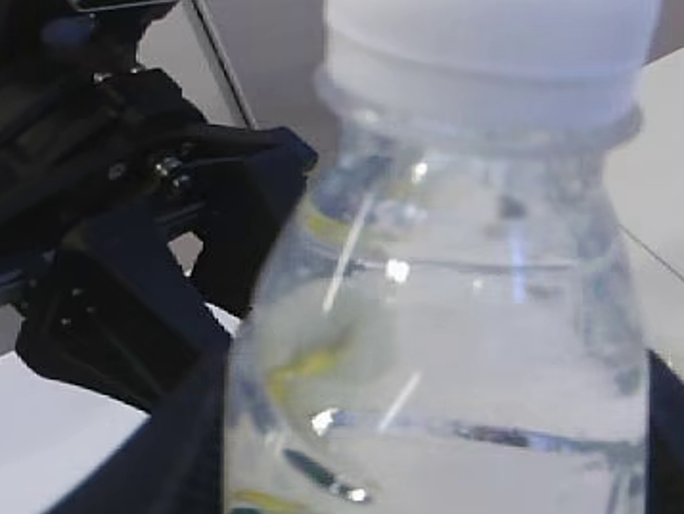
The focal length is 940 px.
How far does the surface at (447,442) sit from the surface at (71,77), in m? 0.219 meters
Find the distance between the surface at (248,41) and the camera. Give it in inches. 57.0 inches
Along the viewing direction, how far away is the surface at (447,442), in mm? 99 millimeters
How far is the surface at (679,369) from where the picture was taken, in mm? 584 millimeters
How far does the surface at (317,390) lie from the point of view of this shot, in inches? 4.1 inches
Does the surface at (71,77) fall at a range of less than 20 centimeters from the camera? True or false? false
